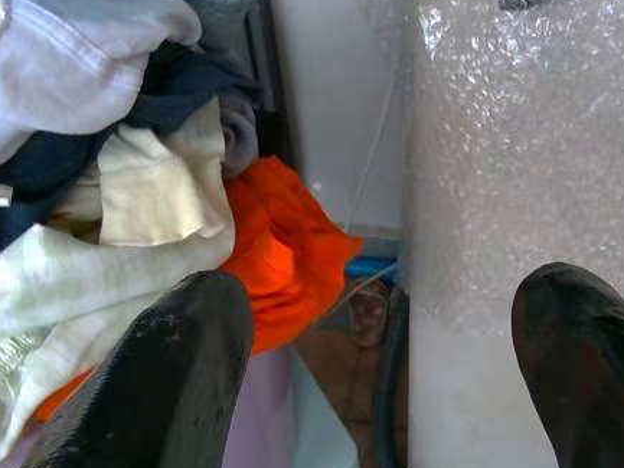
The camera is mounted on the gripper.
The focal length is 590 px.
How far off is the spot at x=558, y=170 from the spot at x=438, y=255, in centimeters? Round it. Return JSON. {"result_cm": 13}
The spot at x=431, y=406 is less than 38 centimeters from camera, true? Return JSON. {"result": false}
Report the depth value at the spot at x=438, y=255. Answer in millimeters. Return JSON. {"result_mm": 468}
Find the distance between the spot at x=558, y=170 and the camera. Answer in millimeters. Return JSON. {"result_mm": 370}
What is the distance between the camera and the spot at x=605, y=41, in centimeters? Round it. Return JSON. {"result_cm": 33}
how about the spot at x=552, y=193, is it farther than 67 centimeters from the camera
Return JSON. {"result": false}
